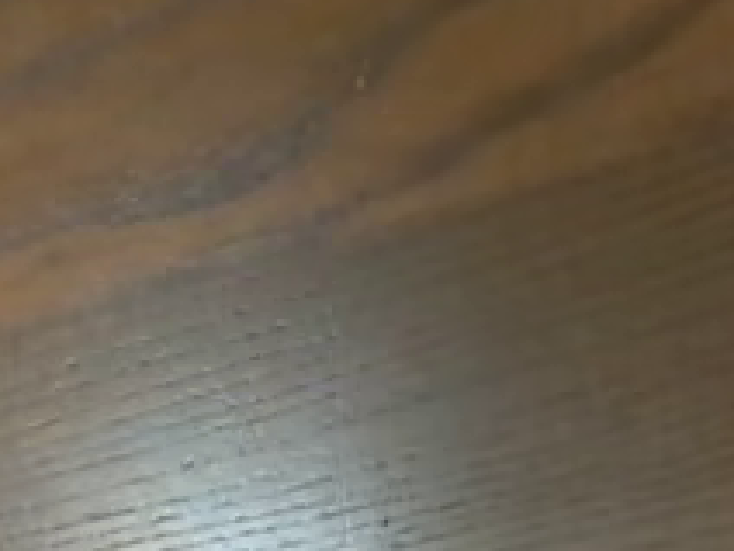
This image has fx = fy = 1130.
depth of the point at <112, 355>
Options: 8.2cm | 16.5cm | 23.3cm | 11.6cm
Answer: 23.3cm
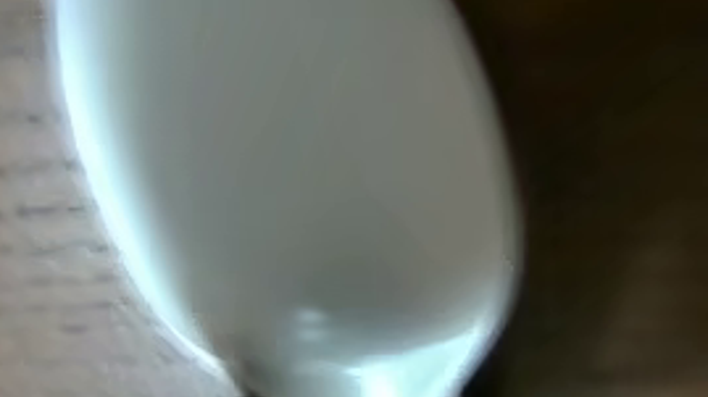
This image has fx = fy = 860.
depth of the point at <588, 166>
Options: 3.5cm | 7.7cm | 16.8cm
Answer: 7.7cm
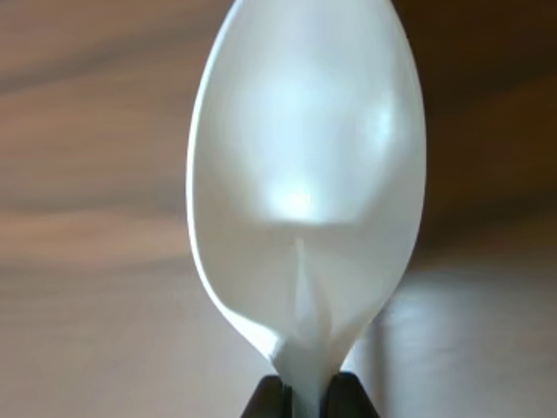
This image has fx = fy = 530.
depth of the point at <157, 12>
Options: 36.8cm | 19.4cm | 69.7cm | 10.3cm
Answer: 10.3cm
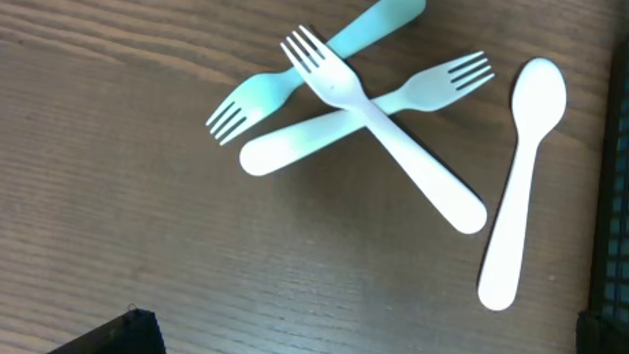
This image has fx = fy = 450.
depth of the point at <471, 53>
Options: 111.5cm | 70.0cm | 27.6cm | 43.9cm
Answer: 27.6cm
